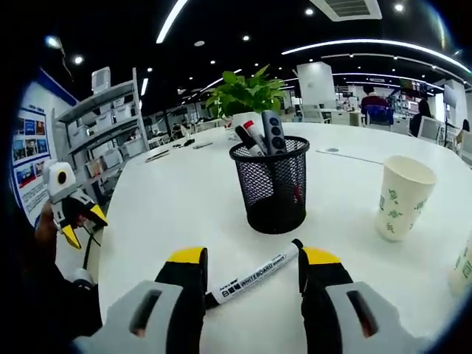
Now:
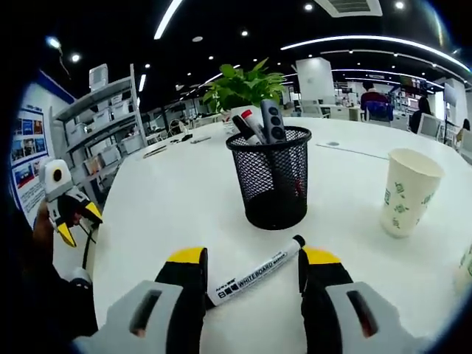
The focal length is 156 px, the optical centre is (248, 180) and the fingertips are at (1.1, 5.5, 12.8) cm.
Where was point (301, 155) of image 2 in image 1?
[299, 164]
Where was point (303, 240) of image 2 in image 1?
[301, 244]
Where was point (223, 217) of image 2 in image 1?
[224, 221]
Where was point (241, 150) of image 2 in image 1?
[243, 161]
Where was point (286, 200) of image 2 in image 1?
[286, 206]
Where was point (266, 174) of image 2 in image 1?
[267, 182]
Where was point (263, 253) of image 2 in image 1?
[263, 255]
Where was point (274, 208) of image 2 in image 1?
[274, 213]
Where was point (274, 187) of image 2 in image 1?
[274, 194]
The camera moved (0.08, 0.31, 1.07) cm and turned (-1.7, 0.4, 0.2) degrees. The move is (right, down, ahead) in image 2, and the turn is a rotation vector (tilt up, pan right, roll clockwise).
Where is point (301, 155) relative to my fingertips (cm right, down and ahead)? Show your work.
Same point in image 1: (299, 164)
Lens distortion: small
Corrected for the turn = (299, 164) rotated by (1.7, -0.4, -0.2) degrees = (298, 159)
Parallax in y = 159 - 155 = 4 px, too small to triangulate
Estimated depth ≈ 13.8 cm
Right of the camera ≈ 4.9 cm
Down from the camera ≈ -2.4 cm
Offset = (right, down, depth) - fingertips = (4.9, -2.4, 13.8) - (1.1, 5.5, 12.8) = (3.8, -7.9, 1.0) cm
If I closed now, would that point be between the fingertips? no
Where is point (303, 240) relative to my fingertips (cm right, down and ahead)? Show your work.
Same point in image 1: (301, 244)
Lens distortion: small
Corrected for the turn = (301, 244) rotated by (1.7, -0.4, -0.2) degrees = (299, 238)
Parallax in x = 299 - 303 = -4 px, too small to triangulate
Estimated depth ≈ 13.6 cm
Right of the camera ≈ 5.3 cm
Down from the camera ≈ 5.8 cm
Offset = (right, down, depth) - fingertips = (5.3, 5.8, 13.6) - (1.1, 5.5, 12.8) = (4.2, 0.3, 0.8) cm
If I closed now, would that point be between the fingertips? maybe
